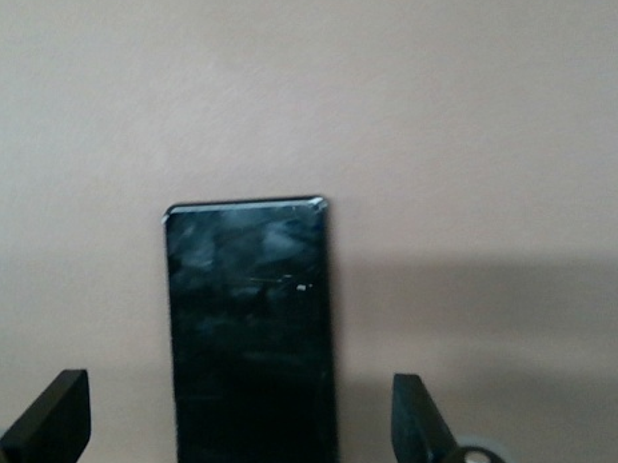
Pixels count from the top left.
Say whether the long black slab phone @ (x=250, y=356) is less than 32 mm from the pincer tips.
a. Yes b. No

b

